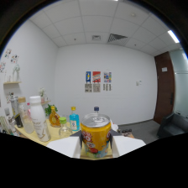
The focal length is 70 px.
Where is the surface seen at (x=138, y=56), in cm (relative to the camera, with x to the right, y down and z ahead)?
(151.3, -128.1, 187.7)

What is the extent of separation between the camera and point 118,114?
2052 mm

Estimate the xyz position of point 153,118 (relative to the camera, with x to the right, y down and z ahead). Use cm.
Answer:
(239.9, 98.5, 210.3)

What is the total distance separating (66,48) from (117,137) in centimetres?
247.3

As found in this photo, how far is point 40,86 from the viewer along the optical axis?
1294mm

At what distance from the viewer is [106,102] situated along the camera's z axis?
200.7cm

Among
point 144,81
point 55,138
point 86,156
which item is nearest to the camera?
point 86,156

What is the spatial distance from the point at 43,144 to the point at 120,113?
2.171m

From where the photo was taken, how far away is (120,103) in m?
2.017

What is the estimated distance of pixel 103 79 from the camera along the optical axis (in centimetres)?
194.5

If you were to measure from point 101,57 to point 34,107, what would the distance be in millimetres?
2083

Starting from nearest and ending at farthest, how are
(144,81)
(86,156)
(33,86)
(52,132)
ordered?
(86,156)
(52,132)
(33,86)
(144,81)

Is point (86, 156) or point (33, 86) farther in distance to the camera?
point (33, 86)

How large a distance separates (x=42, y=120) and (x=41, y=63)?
1648 mm

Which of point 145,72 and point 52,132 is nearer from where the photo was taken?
point 52,132

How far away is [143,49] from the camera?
1.647 meters

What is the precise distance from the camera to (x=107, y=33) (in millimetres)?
1313

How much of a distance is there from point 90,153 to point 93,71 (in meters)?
1.958

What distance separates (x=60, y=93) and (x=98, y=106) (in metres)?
1.138

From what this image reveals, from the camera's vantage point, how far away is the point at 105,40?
1646mm

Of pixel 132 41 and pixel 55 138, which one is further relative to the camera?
pixel 132 41

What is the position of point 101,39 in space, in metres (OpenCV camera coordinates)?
(0.221, -1.526, 1.613)

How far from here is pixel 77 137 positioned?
9.2cm
